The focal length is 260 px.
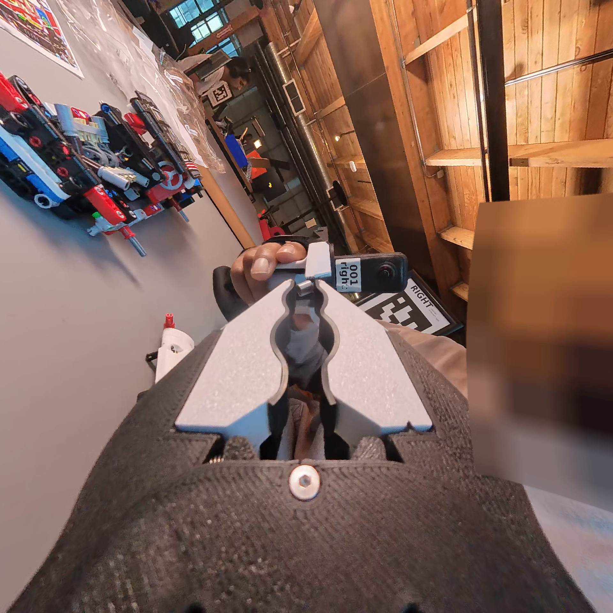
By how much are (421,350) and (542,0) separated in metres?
3.36

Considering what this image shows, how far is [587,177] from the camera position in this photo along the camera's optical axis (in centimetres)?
235.3

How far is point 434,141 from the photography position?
3796mm

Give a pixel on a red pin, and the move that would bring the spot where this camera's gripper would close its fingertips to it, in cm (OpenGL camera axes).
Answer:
[169, 322], offset (-9.6, -2.6, -2.8)

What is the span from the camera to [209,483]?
5.0 centimetres

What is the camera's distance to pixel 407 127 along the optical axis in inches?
142.98

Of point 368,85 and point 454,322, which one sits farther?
point 368,85

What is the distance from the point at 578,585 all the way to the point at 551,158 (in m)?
3.15

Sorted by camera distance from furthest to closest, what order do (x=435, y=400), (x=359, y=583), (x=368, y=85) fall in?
(x=368, y=85) > (x=435, y=400) > (x=359, y=583)

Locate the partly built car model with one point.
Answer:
(83, 159)

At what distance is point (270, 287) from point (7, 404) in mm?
181

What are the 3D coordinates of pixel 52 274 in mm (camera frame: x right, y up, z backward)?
(-132, 17, -134)

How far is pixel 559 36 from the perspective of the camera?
201.1cm

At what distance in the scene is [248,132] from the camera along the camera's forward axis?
4.17 metres

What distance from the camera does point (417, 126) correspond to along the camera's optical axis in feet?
11.73

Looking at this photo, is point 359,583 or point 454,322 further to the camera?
point 454,322

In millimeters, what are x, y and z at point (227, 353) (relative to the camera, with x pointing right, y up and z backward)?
(-26, -16, -85)

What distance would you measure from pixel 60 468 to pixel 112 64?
49.0 centimetres

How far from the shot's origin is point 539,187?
277.9 centimetres
